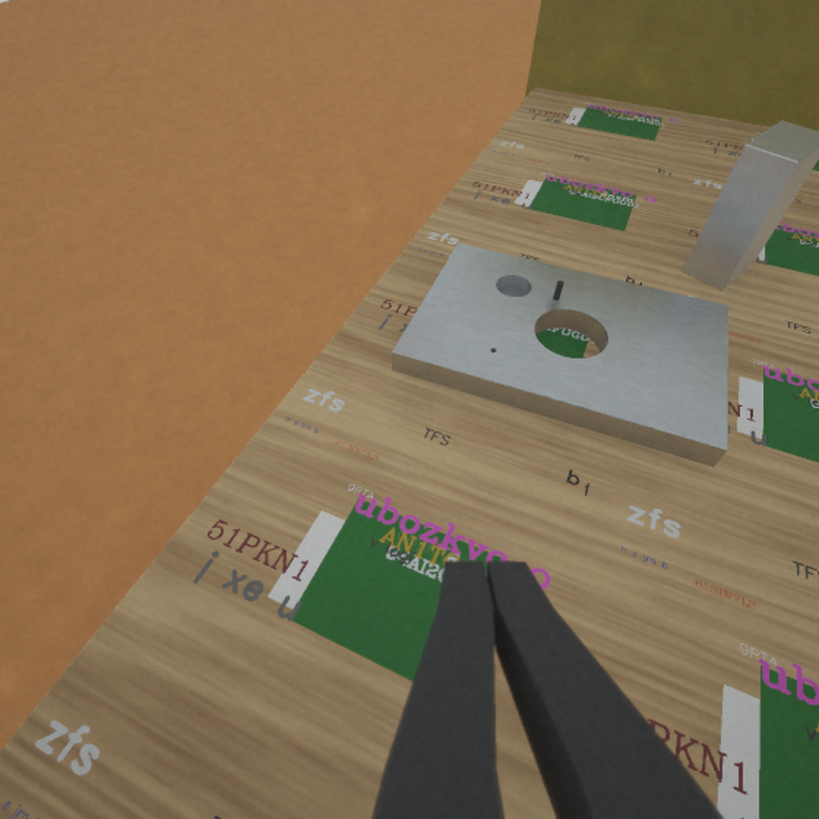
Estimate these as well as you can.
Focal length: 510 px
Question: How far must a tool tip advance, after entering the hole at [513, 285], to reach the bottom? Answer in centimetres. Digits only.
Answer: 1.1

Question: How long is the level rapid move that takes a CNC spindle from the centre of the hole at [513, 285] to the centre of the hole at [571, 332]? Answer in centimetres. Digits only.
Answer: 6.4

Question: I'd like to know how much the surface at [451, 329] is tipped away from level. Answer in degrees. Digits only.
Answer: 0

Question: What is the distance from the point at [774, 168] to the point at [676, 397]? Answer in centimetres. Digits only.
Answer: 18.5

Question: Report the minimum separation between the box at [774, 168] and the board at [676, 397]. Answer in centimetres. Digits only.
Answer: 4.6

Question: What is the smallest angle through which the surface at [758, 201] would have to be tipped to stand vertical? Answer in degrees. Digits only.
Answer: 0

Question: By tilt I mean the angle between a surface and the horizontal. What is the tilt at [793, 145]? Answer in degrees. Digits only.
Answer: 0

